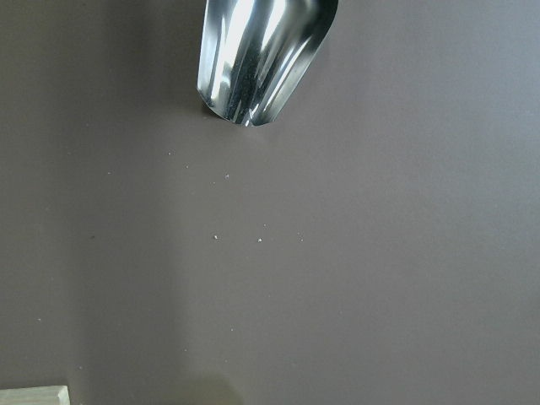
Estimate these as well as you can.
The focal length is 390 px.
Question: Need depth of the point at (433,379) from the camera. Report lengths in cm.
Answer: 37.7 centimeters

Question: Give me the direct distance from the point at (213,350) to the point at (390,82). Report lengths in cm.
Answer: 28.9 centimeters

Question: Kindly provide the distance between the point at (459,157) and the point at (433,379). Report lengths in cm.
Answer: 21.4 centimeters

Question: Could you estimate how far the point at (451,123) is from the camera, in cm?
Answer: 35.0 centimeters

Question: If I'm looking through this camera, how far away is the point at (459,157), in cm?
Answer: 35.4 centimeters

